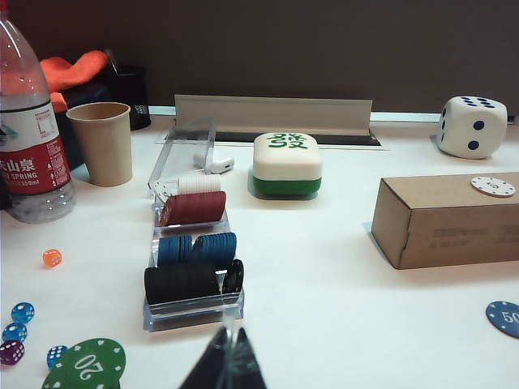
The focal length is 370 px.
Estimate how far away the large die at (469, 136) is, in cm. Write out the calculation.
Real size ≈ 10.0 cm
Endpoints: (466, 158), (477, 97)
Size in pixels = √((477 − 466)² + (158 − 97)²) = 62 px
Depth = focal length × real size / size in pixels = 370 × 10.0 / 62 = 59.7 cm
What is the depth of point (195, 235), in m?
0.384
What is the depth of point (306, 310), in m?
0.307
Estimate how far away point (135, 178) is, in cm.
50.6
